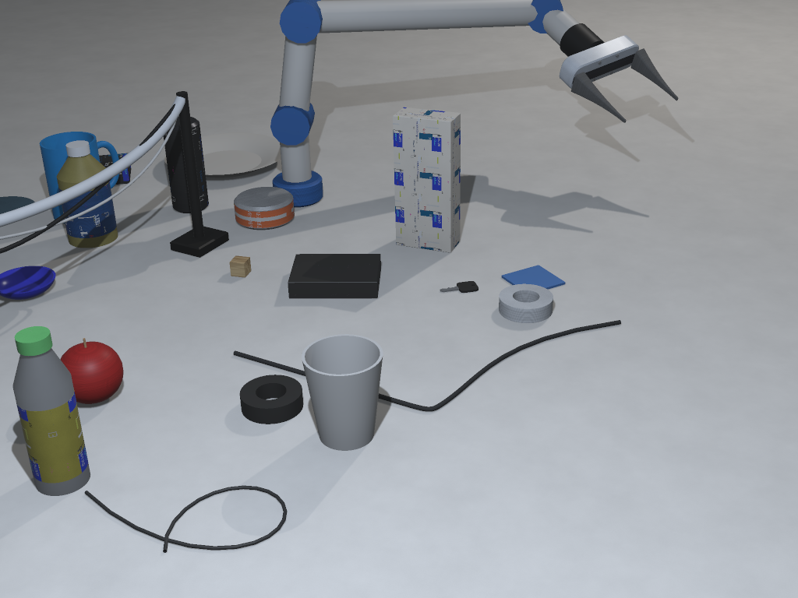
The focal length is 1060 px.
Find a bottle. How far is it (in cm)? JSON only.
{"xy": [49, 416], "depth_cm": 94.5}
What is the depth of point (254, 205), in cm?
149.9
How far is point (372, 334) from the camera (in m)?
1.238
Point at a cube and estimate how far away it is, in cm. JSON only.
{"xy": [240, 266], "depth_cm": 137.0}
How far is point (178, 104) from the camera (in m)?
1.356
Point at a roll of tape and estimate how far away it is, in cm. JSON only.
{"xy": [271, 408], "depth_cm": 107.2}
